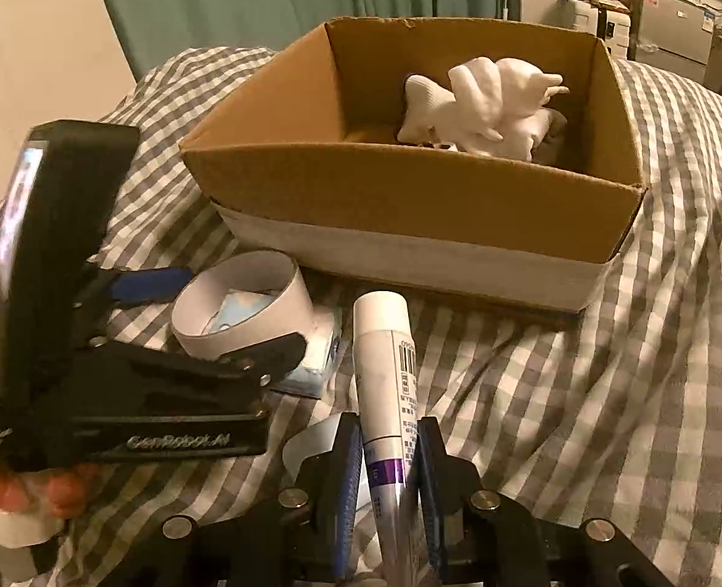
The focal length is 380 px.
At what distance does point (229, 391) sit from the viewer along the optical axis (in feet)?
0.427

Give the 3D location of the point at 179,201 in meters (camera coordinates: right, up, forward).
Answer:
(-0.135, 0.070, 0.254)

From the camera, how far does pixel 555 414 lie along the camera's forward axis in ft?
0.511

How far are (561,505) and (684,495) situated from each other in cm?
4.5

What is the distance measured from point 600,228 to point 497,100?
11.9cm

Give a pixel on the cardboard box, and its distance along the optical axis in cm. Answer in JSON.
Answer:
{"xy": [407, 203], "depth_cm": 15.3}

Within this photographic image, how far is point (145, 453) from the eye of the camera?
0.100m

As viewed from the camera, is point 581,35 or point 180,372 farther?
point 581,35

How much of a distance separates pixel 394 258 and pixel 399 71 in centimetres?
19.0

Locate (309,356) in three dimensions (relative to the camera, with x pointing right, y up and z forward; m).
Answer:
(-0.027, -0.033, 0.195)

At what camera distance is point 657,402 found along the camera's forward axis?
0.104 meters

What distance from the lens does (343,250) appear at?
0.196 m

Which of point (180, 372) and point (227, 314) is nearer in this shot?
point (180, 372)

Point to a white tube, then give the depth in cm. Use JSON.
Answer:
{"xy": [385, 370], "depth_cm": 11.3}

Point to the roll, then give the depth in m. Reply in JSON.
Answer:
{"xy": [247, 303], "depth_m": 0.216}

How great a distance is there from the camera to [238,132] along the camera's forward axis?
0.214m

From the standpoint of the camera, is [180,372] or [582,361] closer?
[180,372]

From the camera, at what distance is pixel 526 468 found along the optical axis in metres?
0.136

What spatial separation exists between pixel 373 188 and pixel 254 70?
33.4 cm

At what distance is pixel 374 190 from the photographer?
6.03 inches
